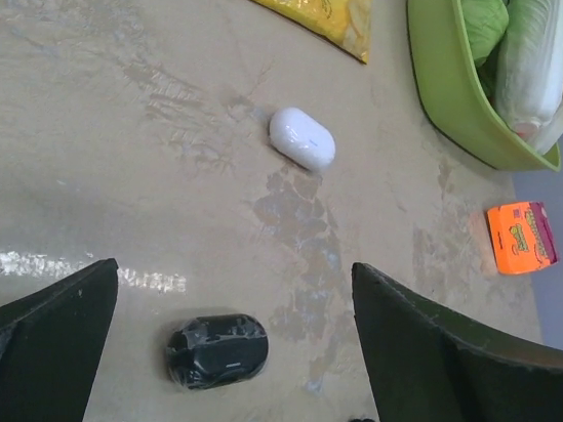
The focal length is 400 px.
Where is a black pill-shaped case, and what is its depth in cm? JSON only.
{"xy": [212, 350], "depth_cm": 21.9}
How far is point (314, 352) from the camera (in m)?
0.304
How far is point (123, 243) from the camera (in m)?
0.226
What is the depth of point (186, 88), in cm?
27.9
